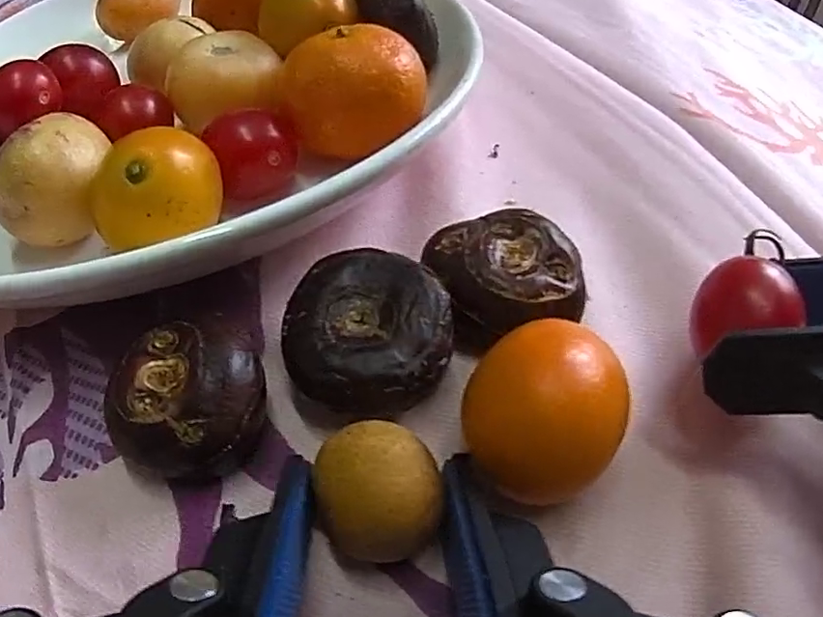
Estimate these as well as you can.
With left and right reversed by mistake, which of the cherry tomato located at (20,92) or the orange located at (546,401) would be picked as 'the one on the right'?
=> the cherry tomato
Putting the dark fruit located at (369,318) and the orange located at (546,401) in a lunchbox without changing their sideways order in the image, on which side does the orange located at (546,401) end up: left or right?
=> right
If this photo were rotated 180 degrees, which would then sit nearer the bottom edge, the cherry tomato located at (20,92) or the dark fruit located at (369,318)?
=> the cherry tomato
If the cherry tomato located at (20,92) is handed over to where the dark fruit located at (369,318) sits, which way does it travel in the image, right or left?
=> right
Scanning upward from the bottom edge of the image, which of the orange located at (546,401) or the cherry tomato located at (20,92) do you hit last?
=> the cherry tomato
